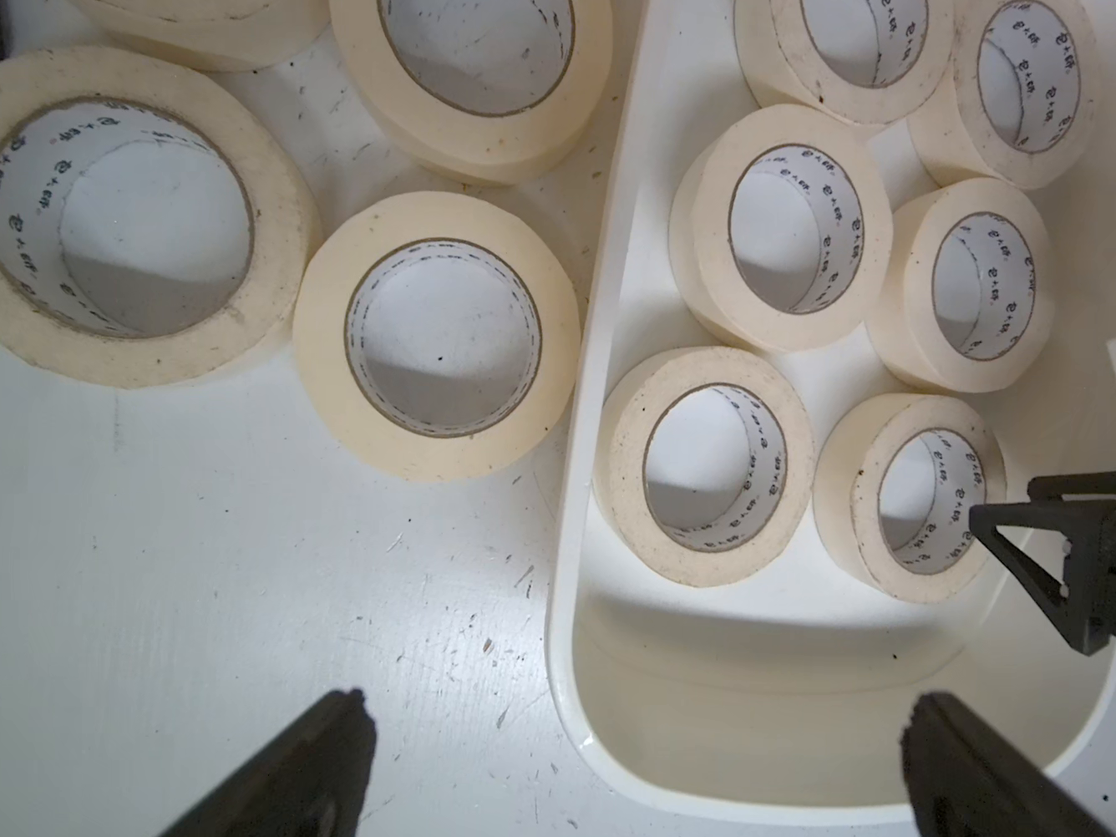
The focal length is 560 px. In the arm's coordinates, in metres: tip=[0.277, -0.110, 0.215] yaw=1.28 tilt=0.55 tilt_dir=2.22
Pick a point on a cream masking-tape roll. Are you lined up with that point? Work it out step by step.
Cream masking-tape roll: pixel (473, 32)
Spot straight below the gripper: (505, 497)
Error right in the image ≈ -0.014 m
Error up in the image ≈ 0.213 m
Image right, in the arm's axes = (cos(yaw), sin(yaw)) = (cos(1.28), sin(1.28)) = (0.287, 0.958)
Image up, in the arm's axes = (-sin(yaw), cos(yaw)) = (-0.958, 0.287)
Move = error right * image right + error up * image up = -0.014 * (0.287, 0.958) + 0.213 * (-0.958, 0.287) = (-0.208, 0.048) m
New position = tip + move = (0.277, -0.110) + (-0.208, 0.048) = (0.069, -0.062) m
Distance to move = sqrt((-0.208)^2 + 0.048^2) = 0.213 m
Lined up (within 0.02 m)? 0.213 >= 0.02, so no
